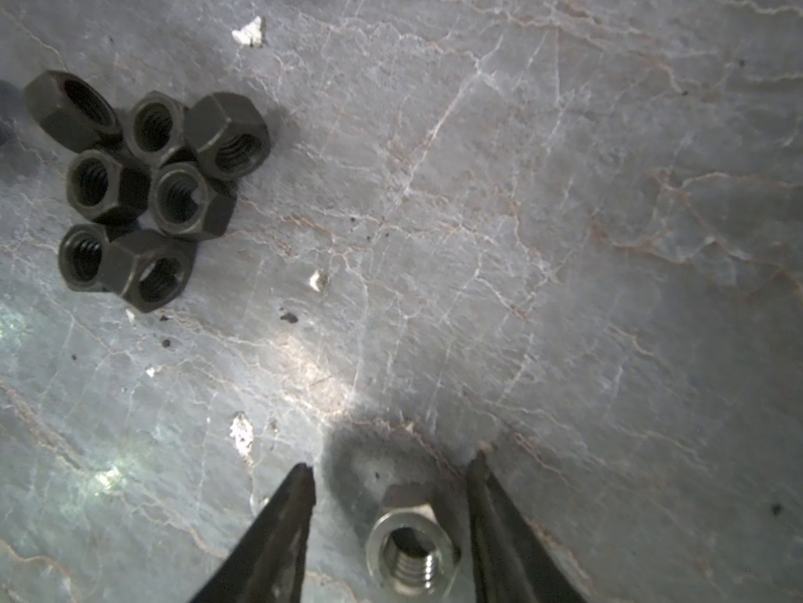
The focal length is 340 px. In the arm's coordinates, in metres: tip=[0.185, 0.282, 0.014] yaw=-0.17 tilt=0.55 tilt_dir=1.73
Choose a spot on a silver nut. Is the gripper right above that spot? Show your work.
Silver nut: at (412, 549)
Where the gripper would land: (385, 479)
Offset right in the picture ≈ 0.007 m
Offset up in the picture ≈ -0.019 m
Picture right, in the arm's axes = (cos(yaw), sin(yaw)) = (cos(-0.17), sin(-0.17)) = (0.986, -0.169)
Picture up, in the arm's axes = (-sin(yaw), cos(yaw)) = (0.169, 0.986)
Move = offset right × picture right + offset up × picture up = 0.007 × (0.986, -0.169) + (-0.019) × (0.169, 0.986) = (0.004, -0.020) m
Target = tip + move = (0.185, 0.282) + (0.004, -0.020) = (0.189, 0.262) m
Length of the move = √(0.004² + (-0.020)²) = 0.02040 m
Lined up (within 0.02 m)? 0.02040 ≥ 0.02, so no
